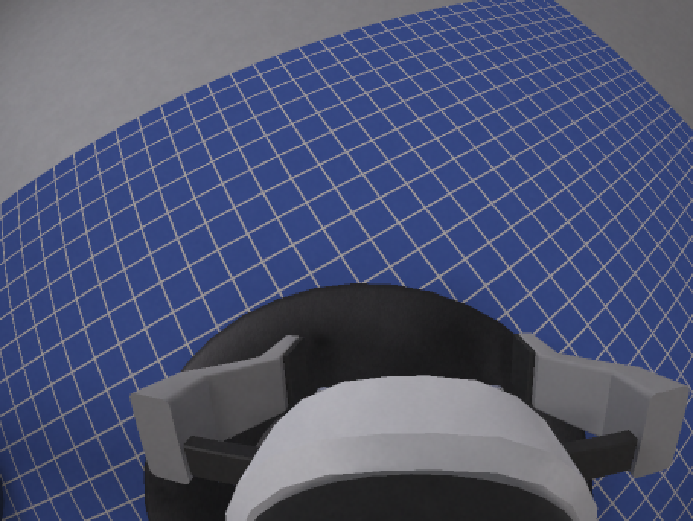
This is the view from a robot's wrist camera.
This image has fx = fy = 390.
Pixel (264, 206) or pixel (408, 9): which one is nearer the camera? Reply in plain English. Pixel (264, 206) is the nearer one.
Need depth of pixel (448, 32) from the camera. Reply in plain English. About 31 cm.
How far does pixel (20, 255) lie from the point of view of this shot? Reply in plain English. 22 cm from the camera.
